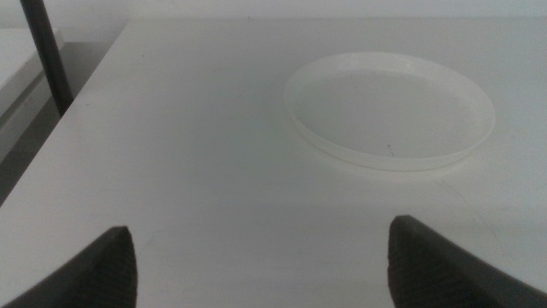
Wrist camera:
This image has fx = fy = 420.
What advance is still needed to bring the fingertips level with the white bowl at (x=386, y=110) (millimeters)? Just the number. 282
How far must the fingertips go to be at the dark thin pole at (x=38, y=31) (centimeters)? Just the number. 35.7
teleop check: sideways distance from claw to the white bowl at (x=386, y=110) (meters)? right by 0.124
